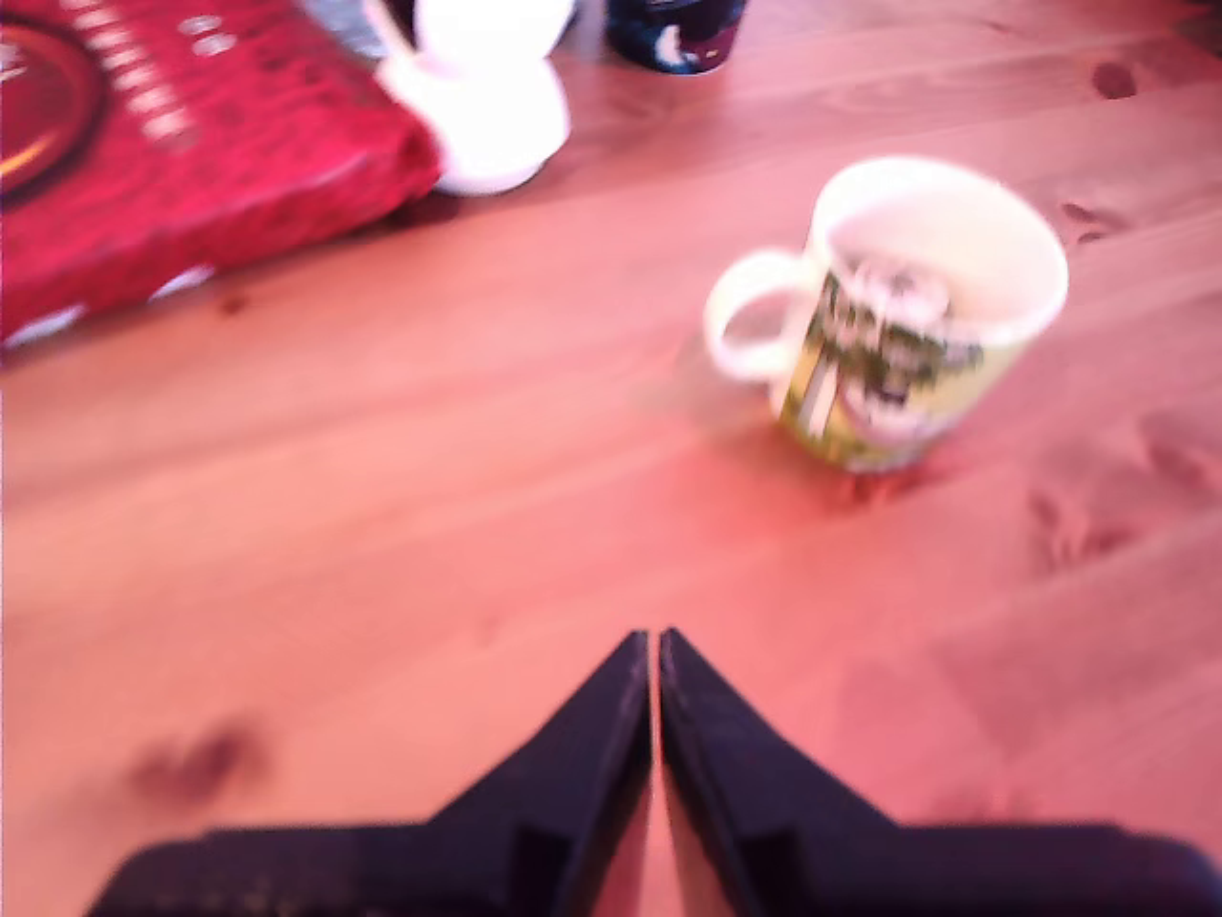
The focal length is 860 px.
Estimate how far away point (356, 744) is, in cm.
24.3
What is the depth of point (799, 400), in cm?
30.6
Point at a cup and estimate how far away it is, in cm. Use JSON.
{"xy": [927, 277], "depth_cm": 31.8}
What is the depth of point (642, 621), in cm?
27.4
